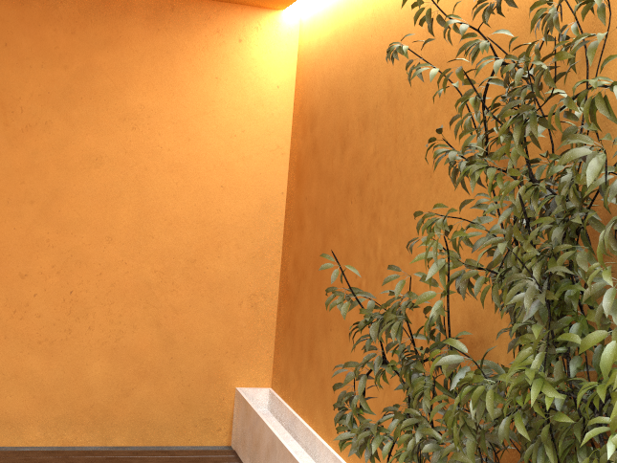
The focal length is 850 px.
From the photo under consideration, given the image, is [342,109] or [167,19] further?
[167,19]

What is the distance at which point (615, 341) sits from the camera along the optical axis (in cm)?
177

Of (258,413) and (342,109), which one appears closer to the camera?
(342,109)

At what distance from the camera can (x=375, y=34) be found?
438 cm

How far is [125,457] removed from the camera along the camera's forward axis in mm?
5382

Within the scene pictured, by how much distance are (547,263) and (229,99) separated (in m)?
3.88

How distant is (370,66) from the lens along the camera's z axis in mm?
4424

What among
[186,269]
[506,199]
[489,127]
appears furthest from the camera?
[186,269]

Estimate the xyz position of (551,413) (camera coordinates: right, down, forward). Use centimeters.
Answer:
(62, 47, 223)

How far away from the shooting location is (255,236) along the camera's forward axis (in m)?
5.81

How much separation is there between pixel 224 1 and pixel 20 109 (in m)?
1.51

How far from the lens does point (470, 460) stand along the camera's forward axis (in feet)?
7.30

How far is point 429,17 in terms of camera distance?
298 centimetres

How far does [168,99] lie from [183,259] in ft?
3.53

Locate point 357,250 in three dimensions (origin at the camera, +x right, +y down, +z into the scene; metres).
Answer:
(0.25, 0.10, 4.45)

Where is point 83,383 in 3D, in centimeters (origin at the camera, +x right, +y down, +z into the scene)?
(-147, 99, 554)

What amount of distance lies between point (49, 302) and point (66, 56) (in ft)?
5.20

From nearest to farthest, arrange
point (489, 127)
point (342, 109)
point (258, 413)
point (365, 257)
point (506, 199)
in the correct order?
point (506, 199), point (489, 127), point (365, 257), point (342, 109), point (258, 413)

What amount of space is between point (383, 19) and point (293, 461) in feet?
7.61

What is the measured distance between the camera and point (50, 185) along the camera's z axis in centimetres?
539

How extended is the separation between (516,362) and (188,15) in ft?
13.7

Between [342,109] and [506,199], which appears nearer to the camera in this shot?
[506,199]

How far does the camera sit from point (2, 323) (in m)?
5.37
